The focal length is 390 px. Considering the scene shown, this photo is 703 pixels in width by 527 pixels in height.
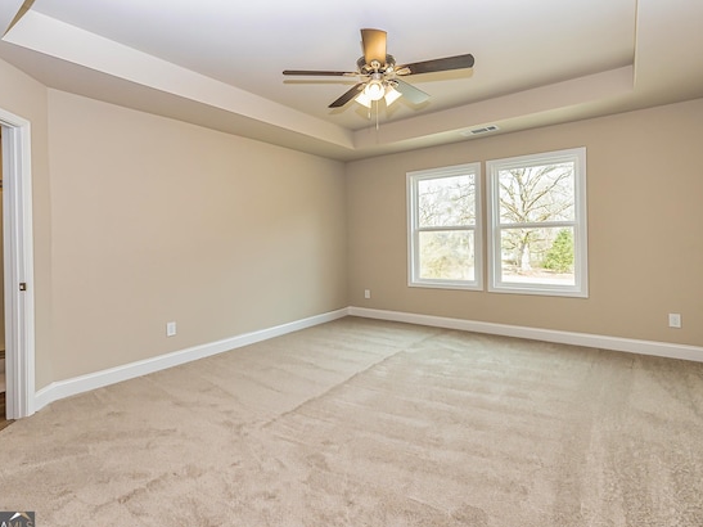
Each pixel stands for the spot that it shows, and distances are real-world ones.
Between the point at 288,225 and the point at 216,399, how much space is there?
8.70 feet

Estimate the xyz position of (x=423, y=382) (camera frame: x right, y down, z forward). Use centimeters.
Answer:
(62, 101, 326)

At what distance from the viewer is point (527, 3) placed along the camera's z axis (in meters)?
2.44

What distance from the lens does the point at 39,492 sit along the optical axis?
6.32 feet

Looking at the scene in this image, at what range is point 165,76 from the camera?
3.20 meters

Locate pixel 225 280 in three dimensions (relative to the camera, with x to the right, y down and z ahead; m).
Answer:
(-1.42, 0.20, 4.43)

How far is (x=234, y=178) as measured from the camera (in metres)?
4.48

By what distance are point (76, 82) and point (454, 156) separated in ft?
13.1

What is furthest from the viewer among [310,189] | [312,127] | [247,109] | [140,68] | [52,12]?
[310,189]

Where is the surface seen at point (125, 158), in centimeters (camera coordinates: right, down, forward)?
(-204, -95, 356)

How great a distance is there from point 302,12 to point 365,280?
4009 millimetres

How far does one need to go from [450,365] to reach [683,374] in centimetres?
196

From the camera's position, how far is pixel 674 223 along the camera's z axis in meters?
3.65

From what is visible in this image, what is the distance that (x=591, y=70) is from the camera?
3.40m

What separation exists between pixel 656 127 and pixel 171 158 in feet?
15.8

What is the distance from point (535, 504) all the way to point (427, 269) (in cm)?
387

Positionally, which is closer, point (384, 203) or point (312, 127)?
point (312, 127)

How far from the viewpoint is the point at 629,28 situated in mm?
2714

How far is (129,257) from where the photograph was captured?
11.8ft

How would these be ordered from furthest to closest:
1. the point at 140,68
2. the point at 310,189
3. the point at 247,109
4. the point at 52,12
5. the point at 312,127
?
the point at 310,189
the point at 312,127
the point at 247,109
the point at 140,68
the point at 52,12

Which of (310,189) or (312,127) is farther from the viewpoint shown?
(310,189)

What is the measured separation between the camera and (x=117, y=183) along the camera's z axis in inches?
138

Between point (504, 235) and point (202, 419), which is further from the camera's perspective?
point (504, 235)
